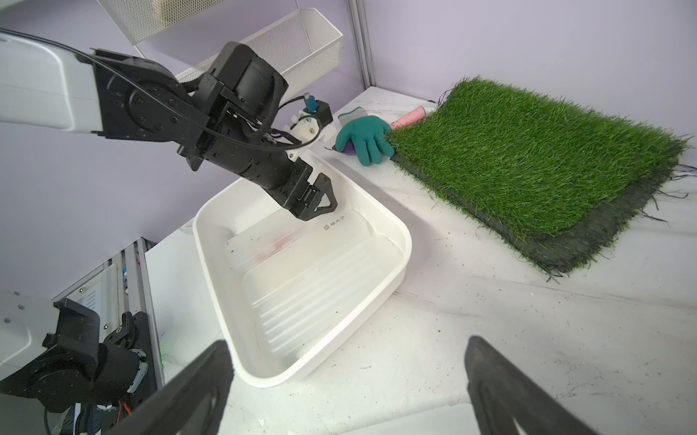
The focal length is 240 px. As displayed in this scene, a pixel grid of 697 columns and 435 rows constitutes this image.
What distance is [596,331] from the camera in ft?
0.843

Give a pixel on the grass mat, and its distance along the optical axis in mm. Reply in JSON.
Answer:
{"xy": [527, 162], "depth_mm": 380}

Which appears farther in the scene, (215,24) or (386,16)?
(386,16)

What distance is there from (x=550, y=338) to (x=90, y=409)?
0.605 m

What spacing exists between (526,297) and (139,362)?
535 millimetres

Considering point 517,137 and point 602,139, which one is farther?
point 517,137

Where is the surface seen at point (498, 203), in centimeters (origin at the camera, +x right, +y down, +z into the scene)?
(22.5, -1.2, 35.5)

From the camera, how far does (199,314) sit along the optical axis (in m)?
0.403

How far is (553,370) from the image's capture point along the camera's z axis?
0.248 meters

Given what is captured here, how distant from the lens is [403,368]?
0.927 feet

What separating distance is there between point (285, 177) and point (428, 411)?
30.1cm

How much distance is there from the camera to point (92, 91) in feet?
0.604

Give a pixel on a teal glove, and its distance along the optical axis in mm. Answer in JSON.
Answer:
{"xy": [365, 139], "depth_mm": 530}

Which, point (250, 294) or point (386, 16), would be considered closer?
point (250, 294)

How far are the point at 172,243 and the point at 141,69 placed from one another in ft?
1.422

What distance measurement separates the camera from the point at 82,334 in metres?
0.287

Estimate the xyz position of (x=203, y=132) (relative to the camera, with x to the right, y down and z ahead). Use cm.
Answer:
(-13.9, -7.4, 24.2)

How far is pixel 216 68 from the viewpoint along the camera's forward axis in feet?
0.808

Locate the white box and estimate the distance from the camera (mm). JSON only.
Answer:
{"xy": [408, 240], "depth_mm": 297}

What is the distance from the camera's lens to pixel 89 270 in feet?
1.797
